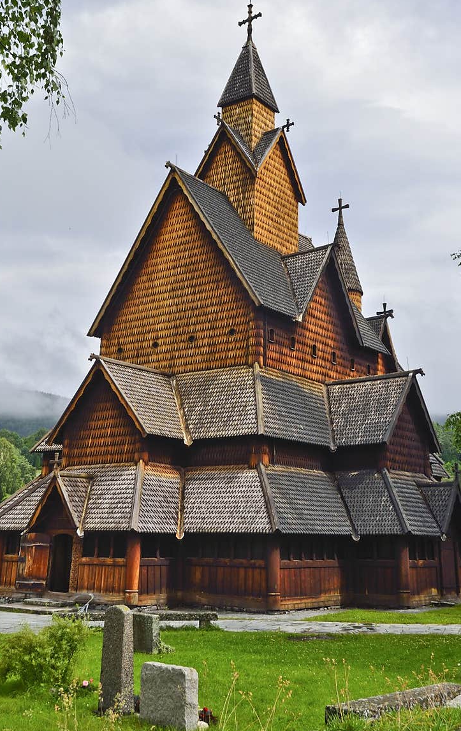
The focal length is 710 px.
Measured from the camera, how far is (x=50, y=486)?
82.2 feet

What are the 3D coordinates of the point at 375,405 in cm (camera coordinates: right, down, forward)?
(600, 168, 2927)

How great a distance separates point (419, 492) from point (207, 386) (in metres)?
9.69

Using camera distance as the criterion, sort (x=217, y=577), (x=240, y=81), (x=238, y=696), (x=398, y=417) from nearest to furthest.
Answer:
(x=238, y=696), (x=217, y=577), (x=398, y=417), (x=240, y=81)

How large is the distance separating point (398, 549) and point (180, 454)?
29.4 ft

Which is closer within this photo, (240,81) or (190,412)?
(190,412)

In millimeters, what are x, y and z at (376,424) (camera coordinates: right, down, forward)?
(5891, 2379, 28459)

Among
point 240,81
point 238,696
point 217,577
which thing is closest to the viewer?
point 238,696

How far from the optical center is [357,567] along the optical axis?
88.9 ft

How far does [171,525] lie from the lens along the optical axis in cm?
2473

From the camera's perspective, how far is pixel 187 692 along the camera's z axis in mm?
8558

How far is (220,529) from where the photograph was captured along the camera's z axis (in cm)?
2375

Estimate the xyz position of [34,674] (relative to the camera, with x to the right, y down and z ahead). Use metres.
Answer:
(-3.01, 4.74, 10.82)

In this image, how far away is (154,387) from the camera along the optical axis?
92.0ft

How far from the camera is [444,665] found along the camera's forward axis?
41.2 feet

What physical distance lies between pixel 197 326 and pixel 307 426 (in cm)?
611

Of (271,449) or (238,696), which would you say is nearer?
(238,696)

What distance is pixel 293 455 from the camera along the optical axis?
27286mm

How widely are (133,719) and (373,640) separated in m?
9.11

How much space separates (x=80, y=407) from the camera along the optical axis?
2788 centimetres

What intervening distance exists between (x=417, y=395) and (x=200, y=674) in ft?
68.7

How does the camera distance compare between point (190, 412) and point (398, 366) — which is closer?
point (190, 412)

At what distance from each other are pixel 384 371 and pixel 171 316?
1396 centimetres
